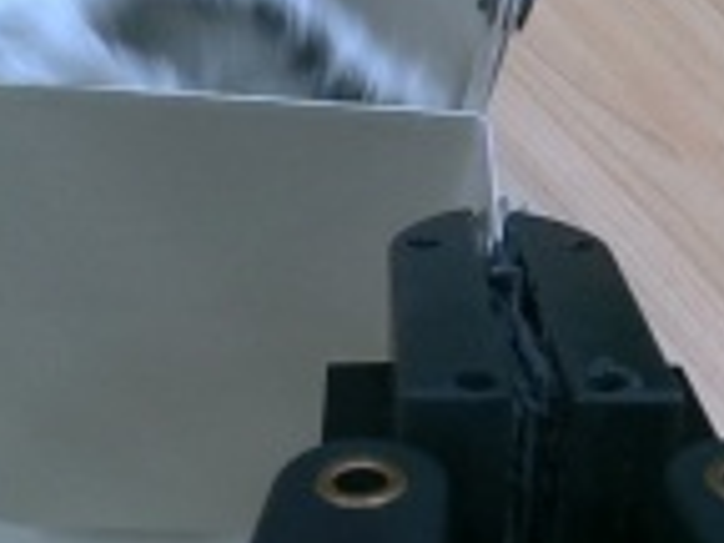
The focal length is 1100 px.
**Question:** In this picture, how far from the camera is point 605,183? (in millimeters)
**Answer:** 317 mm.

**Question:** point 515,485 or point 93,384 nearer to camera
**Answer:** It's point 515,485.

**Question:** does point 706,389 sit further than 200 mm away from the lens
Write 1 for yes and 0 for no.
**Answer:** 1

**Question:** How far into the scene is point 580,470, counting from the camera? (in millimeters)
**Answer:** That's 77 mm.

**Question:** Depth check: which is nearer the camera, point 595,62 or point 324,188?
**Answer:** It's point 324,188.

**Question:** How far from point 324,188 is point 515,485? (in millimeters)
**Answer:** Around 57 mm.

